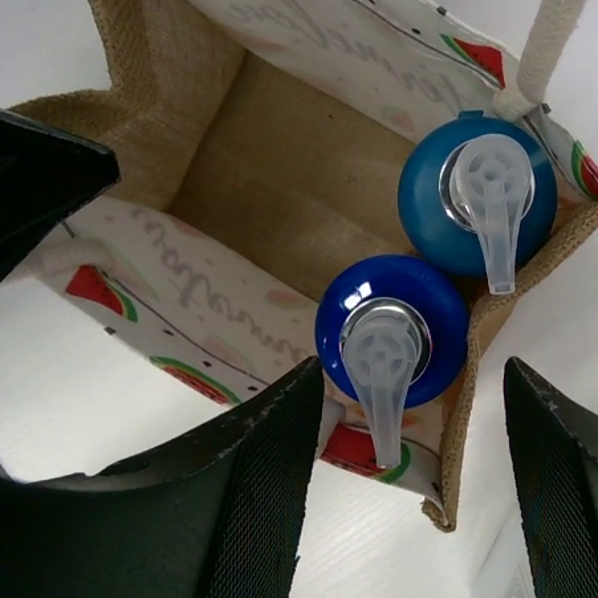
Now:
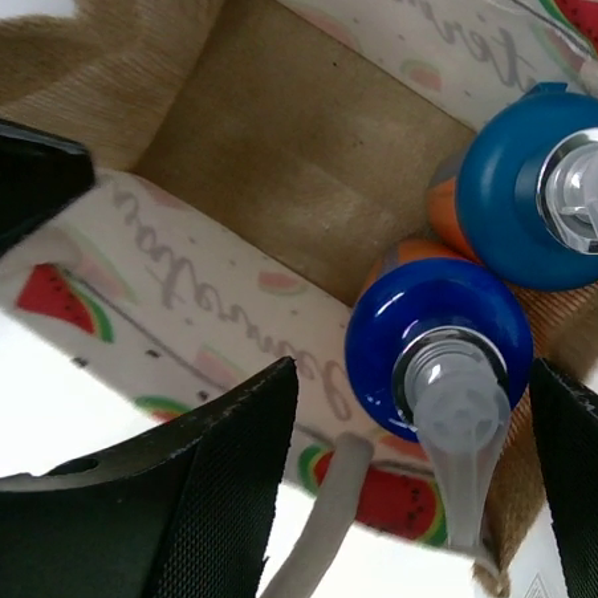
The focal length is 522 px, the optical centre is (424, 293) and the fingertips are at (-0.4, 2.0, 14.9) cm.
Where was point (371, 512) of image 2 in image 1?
[338, 454]
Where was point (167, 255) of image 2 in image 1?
[187, 271]
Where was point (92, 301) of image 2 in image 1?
[122, 294]
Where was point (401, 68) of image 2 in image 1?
[382, 114]
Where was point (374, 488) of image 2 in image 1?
[342, 439]
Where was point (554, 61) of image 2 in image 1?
[482, 95]
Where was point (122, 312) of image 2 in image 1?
[146, 304]
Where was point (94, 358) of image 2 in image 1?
[121, 329]
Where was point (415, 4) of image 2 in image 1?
[378, 62]
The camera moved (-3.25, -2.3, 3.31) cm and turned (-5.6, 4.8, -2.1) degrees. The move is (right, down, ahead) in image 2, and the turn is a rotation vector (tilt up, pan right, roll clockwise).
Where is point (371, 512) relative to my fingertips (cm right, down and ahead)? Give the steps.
In image 1: (338, 454)
Lens distortion: small
Corrected for the turn = (338, 454) rotated by (5.6, -4.8, 2.1) degrees = (290, 398)
Shift in y = 398 − 512 = -114 px
Pixels from centre = 398 − 293 = 105 px
Depth = (focal length × move down − pixels from centre × move ahead) ÷ shift = (522 × (-2.3) − 105 × 3.31) ÷ (-114) = (-1200.6 − 347.55) ÷ (-114) = -1548.15 ÷ (-114) = 13.6 cm
Right of the camera = (x − centre x) × depth ÷ focal length = (371 − 424) × 13.6 ÷ 522 = -1.4 cm
Down from the camera = (y − centre y) × depth ÷ focal length = (512 − 293) × 13.6 ÷ 522 = 5.7 cm
From the fingertips = (right, down, depth) − fingertips = (-1.4, 5.7, 13.6) − (-0.4, 2.0, 14.9) = (-1.0, 3.7, -1.3) cm
Would the fingertips close on that exact spot? maybe
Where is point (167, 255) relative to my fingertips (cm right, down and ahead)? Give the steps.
In image 1: (187, 271)
Lens distortion: small
Corrected for the turn = (187, 271) rotated by (5.6, -4.8, 2.1) degrees = (131, 207)
Shift in y = 207 − 255 = -48 px
Pixels from centre = 207 − 293 = -86 px
Depth = (focal length × move down − pixels from centre × move ahead) ÷ shift = (522 × (-2.3) − (-86) × 3.31) ÷ (-48) = (-1200.6 − (-284.66)) ÷ (-48) = -915.94 ÷ (-48) = 19.1 cm
Right of the camera = (x − centre x) × depth ÷ focal length = (167 − 424) × 19.1 ÷ 522 = -9.4 cm
Down from the camera = (y − centre y) × depth ÷ focal length = (255 − 293) × 19.1 ÷ 522 = -1.4 cm
From the fingertips = (right, down, depth) − fingertips = (-9.4, -1.4, 19.1) − (-0.4, 2.0, 14.9) = (-9.0, -3.4, 4.2) cm
Would the fingertips close on that exact spot? no
